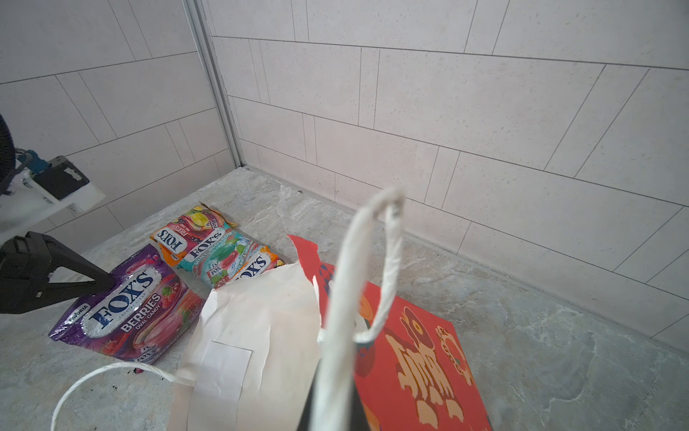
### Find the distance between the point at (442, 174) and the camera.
470 millimeters.

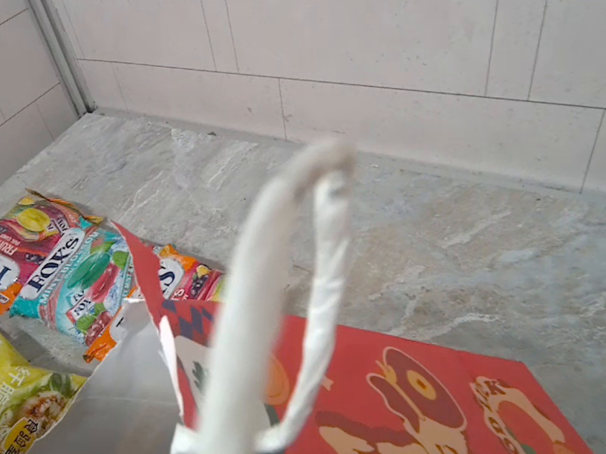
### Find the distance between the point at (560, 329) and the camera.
435 millimeters.

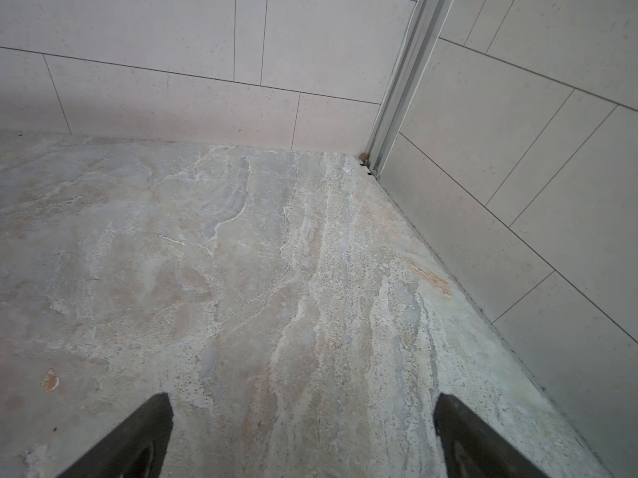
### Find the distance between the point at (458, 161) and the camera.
375 millimeters.

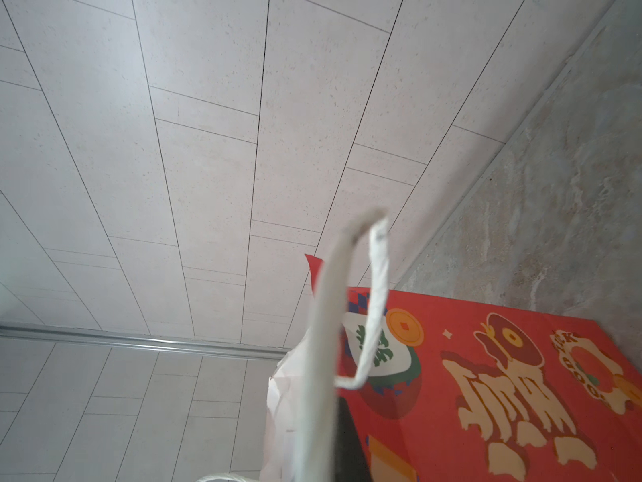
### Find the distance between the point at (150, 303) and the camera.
670 millimeters.

